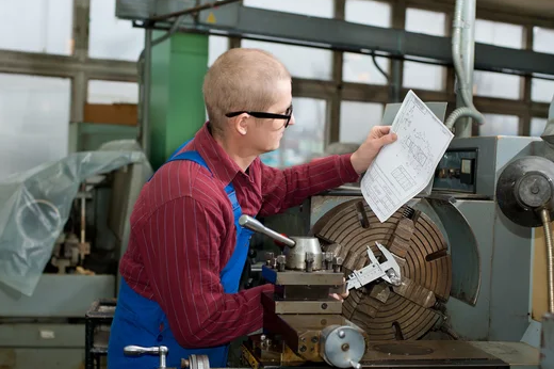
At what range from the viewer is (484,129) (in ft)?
19.3

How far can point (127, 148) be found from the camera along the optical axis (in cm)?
326

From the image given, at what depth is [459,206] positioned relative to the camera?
135cm

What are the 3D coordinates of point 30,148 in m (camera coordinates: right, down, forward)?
(-1.73, -0.25, 4.42)

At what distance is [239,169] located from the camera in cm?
125

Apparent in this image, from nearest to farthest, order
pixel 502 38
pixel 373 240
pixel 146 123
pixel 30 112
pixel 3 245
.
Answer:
pixel 373 240 < pixel 3 245 < pixel 146 123 < pixel 30 112 < pixel 502 38

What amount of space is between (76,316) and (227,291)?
1675mm

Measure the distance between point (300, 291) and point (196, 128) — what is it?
237cm

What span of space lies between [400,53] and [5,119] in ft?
8.95

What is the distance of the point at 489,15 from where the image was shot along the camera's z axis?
581 cm

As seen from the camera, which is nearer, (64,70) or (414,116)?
(414,116)

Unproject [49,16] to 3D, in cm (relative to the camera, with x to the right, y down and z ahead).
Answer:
(-164, -121, 456)

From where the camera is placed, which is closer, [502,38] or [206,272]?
[206,272]

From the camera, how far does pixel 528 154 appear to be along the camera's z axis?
1391mm

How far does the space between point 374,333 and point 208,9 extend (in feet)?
7.25

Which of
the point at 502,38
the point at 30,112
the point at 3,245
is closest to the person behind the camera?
the point at 3,245

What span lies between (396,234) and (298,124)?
3.81 meters

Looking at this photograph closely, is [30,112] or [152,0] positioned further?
[30,112]

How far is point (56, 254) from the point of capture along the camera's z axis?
110 inches

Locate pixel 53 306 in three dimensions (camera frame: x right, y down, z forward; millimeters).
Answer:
(-960, 525, 2705)

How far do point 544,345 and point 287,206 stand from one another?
2.93 ft

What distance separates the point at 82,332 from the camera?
271 cm

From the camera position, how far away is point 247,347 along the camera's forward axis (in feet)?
3.72
